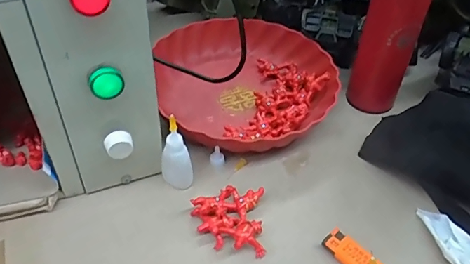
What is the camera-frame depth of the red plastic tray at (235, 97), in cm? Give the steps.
Edge pixels: (156, 84), (341, 84)
Actual size across the view ≈ 24.5 cm
Apparent size = 341 − 156 = 185 px
Focal length ≈ 420 px
Depth = focal length × actual size / apparent size = 420 × 24.5 / 185 = 55.6 cm
